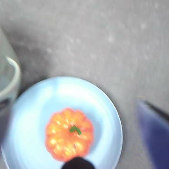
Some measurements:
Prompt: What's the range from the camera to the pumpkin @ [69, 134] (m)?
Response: about 0.313 m

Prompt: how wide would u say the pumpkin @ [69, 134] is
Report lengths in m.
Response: about 0.073 m

